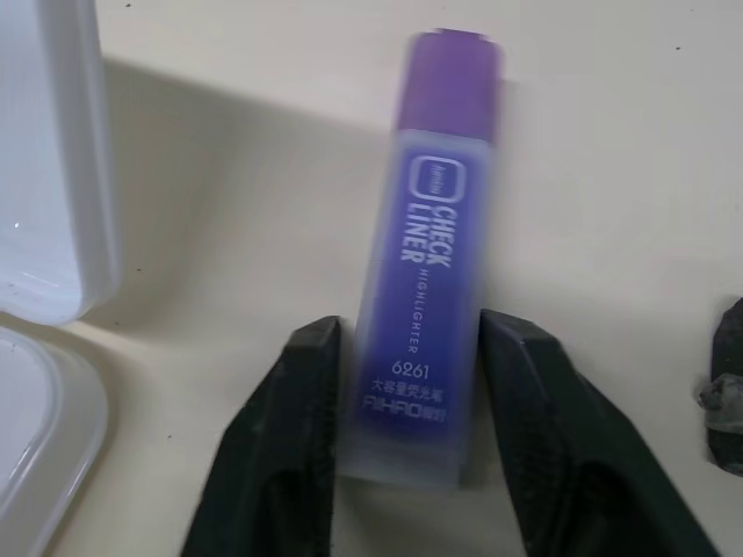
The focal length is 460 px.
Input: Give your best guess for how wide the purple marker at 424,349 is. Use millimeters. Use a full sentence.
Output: A gripper closing on the purple marker at 424,349 needs an opening of about 22 mm.
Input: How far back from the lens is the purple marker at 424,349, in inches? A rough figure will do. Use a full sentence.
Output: The purple marker at 424,349 has a depth from the camera of 3 in.
